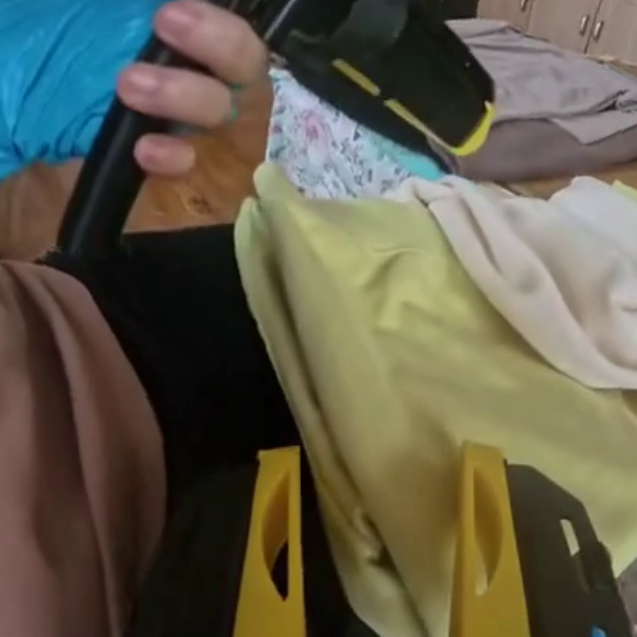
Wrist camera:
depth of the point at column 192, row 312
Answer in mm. 286 millimetres.
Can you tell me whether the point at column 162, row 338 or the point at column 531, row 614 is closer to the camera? The point at column 531, row 614.
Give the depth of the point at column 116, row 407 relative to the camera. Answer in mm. 203 millimetres.
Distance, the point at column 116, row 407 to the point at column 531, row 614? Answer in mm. 203 millimetres.
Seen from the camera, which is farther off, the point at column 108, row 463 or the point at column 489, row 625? The point at column 108, row 463.
